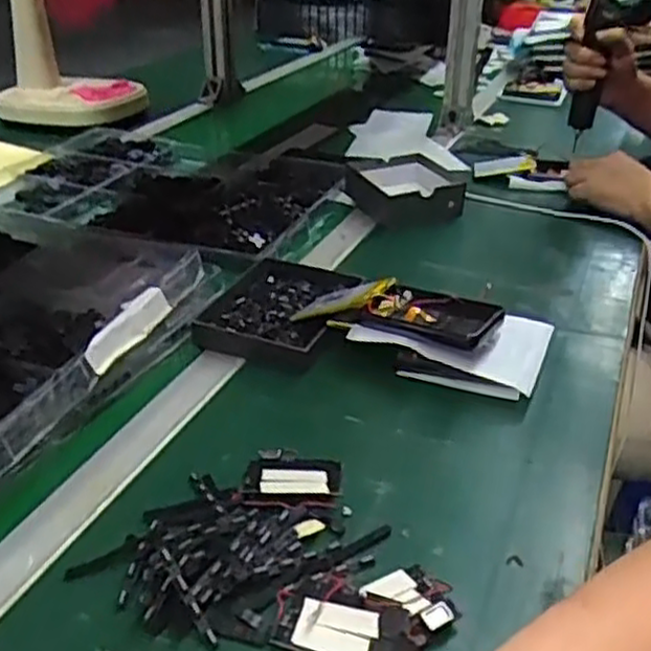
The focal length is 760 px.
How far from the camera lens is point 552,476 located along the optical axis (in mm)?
522

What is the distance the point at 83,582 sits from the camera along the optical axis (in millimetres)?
447

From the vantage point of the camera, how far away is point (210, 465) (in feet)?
1.745

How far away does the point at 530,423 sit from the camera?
0.576 m

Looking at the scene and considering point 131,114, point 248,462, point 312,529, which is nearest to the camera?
point 312,529

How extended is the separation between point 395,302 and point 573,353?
162 millimetres

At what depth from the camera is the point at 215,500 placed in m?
0.486

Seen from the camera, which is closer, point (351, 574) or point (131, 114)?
point (351, 574)

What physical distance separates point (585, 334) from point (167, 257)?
15.78 inches

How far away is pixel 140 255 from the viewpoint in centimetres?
74.4

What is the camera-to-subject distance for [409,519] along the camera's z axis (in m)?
0.489

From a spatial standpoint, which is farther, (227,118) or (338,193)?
(227,118)

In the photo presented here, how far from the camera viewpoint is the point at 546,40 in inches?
65.01

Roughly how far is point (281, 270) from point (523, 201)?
1.258 ft

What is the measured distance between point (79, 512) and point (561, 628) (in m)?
0.313

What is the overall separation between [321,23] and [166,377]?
5.607ft

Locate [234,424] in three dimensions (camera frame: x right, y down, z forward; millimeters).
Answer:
(-67, 73, 563)

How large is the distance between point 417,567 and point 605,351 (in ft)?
1.030

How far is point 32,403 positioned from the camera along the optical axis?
1.686 feet

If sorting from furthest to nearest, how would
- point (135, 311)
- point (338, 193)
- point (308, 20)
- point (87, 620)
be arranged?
point (308, 20), point (338, 193), point (135, 311), point (87, 620)

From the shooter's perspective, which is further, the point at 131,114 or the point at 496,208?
the point at 131,114

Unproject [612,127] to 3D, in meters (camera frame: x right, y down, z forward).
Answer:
(0.429, -0.296, 1.111)

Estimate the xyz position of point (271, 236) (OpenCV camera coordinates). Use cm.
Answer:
(-5.9, -9.8, 82.6)
